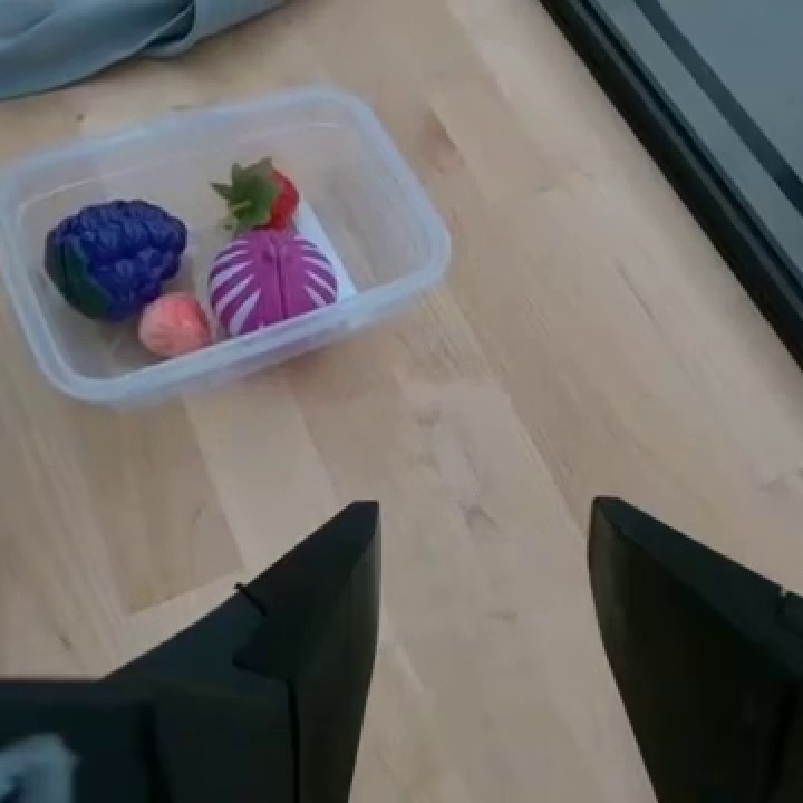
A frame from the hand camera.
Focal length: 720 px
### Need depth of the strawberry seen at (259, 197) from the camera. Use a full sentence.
From the viewpoint of this photo, the strawberry seen at (259, 197) is 13.2in away.

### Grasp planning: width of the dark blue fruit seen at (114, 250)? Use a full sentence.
A gripper closing on the dark blue fruit seen at (114, 250) needs an opening of about 2.2in.

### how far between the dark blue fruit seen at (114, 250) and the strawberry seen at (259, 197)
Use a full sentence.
The distance from the dark blue fruit seen at (114, 250) to the strawberry seen at (259, 197) is 2.9in.

